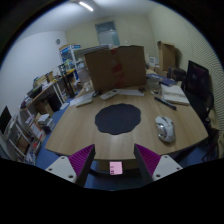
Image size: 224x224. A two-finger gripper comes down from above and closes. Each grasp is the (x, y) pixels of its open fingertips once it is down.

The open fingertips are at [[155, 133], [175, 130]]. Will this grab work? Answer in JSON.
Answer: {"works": true}

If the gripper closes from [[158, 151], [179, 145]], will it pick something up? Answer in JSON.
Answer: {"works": false, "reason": "misses"}

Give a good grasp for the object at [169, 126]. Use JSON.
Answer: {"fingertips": [[154, 129], [175, 130]]}

